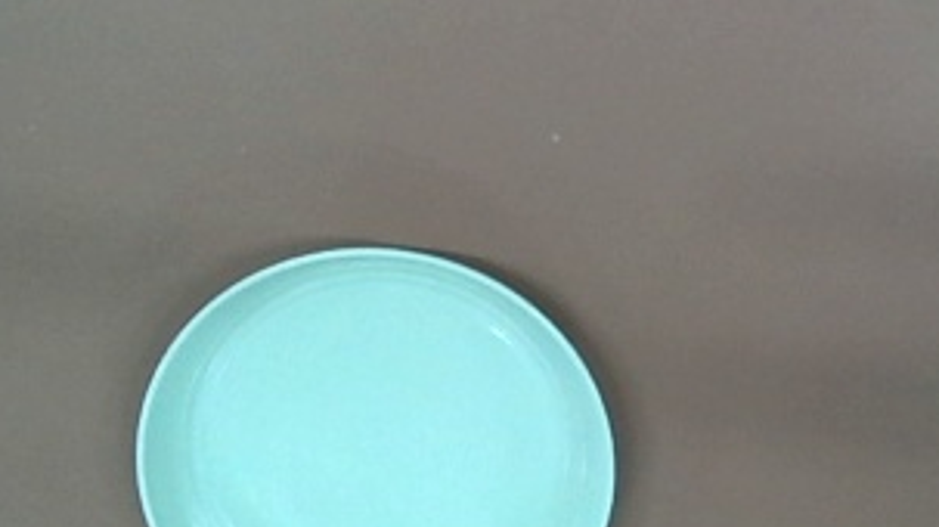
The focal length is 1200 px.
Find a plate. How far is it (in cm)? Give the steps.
Position in the image: (373, 435)
Edge pixels: (137, 463), (612, 463)
Apparent size = 612 - 137 = 475 px
Physical size ≈ 19.8 cm
Depth = focal length · physical size / apparent size = 1200 · 19.8 / 475 = 50.0 cm
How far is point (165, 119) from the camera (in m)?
0.49
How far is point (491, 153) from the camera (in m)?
0.49
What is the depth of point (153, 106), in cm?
48.4
